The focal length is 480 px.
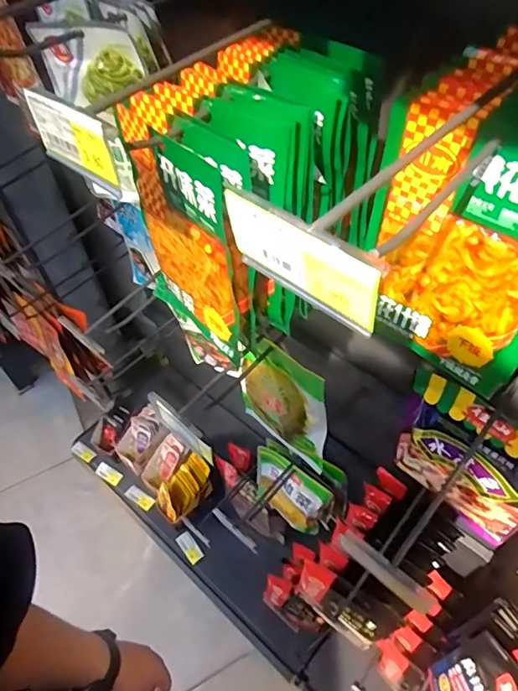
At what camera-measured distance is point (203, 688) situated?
124.3 cm

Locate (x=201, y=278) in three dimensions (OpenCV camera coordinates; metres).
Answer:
(-0.049, -0.056, 0.405)

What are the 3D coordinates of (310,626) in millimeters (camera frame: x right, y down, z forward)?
(113, 619, 1054)

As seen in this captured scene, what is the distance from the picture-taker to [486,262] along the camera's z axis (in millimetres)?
334

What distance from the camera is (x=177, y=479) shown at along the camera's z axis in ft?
4.255

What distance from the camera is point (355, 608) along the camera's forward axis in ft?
2.335

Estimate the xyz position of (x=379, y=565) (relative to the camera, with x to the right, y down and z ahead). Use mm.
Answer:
(99, 181, 394)

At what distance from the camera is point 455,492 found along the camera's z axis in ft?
2.066

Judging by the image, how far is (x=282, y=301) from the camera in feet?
1.431

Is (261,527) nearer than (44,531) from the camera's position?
Yes

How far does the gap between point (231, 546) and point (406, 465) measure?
0.725 metres

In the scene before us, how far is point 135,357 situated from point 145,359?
43 millimetres

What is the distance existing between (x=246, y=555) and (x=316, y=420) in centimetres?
75.6

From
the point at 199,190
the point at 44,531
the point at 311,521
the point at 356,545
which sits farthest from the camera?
the point at 44,531

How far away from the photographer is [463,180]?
316 millimetres

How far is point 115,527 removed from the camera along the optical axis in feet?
4.954

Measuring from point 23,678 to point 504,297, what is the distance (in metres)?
0.565

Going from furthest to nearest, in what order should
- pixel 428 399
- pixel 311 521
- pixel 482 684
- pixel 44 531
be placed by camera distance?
pixel 44 531
pixel 311 521
pixel 482 684
pixel 428 399

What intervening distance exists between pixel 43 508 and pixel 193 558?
2.197 feet

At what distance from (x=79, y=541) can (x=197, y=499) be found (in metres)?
0.533

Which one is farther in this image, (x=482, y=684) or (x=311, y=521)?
(x=311, y=521)

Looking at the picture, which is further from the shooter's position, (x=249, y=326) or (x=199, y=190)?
(x=249, y=326)

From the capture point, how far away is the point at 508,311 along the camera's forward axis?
344 millimetres
